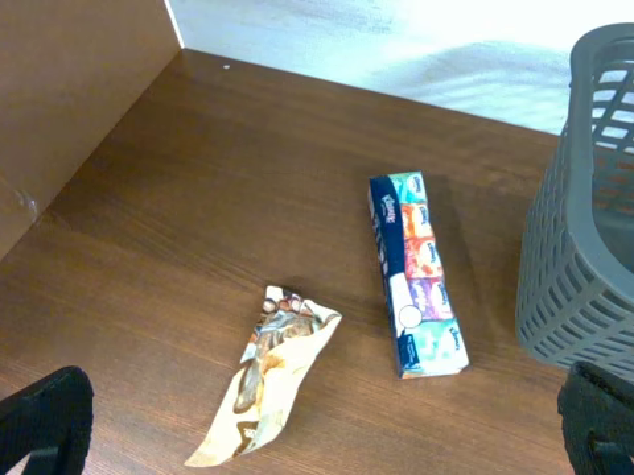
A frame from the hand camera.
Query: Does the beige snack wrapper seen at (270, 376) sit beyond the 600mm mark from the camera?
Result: No.
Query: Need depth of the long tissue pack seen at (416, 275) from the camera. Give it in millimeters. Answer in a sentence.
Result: Looking through the camera, the long tissue pack seen at (416, 275) is about 506mm away.
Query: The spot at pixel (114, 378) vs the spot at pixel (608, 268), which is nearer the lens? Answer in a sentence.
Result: For the spot at pixel (114, 378) versus the spot at pixel (608, 268), closer to the camera is the spot at pixel (114, 378).
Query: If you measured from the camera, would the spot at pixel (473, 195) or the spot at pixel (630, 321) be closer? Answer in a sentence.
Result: The nearer to the camera, of the spot at pixel (473, 195) and the spot at pixel (630, 321), is the spot at pixel (630, 321).
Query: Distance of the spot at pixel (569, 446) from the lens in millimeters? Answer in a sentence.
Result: The distance between the lens and the spot at pixel (569, 446) is 90mm.
